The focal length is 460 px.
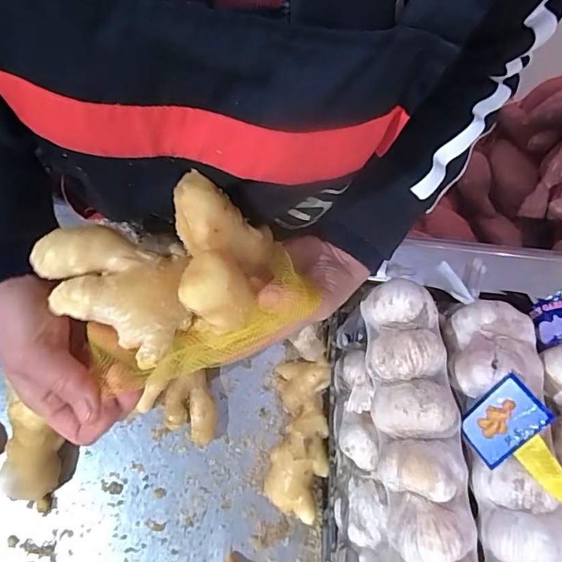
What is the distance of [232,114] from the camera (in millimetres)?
227

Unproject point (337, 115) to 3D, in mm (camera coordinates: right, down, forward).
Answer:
(28, -84, 227)

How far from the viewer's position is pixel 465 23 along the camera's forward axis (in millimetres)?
201

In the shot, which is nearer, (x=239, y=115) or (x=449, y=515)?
(x=239, y=115)

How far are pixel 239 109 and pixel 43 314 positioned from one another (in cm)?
17.7

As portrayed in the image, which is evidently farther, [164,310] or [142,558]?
[142,558]

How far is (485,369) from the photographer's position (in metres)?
0.37

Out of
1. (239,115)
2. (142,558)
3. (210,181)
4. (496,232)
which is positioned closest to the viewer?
(239,115)

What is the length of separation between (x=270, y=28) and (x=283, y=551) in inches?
18.43

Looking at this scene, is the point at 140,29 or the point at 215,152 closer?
the point at 140,29

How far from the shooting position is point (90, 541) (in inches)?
18.43

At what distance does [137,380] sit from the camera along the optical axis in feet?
0.98

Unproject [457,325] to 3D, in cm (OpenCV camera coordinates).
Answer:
(14.9, 3.5, 40.5)

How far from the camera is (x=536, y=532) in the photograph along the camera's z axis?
33.7 centimetres

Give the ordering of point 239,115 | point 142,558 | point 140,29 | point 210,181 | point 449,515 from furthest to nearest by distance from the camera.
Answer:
1. point 142,558
2. point 449,515
3. point 210,181
4. point 239,115
5. point 140,29

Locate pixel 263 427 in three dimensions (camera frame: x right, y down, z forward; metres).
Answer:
(-0.019, 0.150, 0.504)

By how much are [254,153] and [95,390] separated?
0.17m

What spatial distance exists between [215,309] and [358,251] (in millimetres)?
150

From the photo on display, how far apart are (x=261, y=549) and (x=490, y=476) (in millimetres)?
238

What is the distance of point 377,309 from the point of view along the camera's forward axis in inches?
15.05

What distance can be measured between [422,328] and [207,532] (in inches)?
11.46

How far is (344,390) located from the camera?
0.42 meters

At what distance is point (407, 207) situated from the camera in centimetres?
37.7
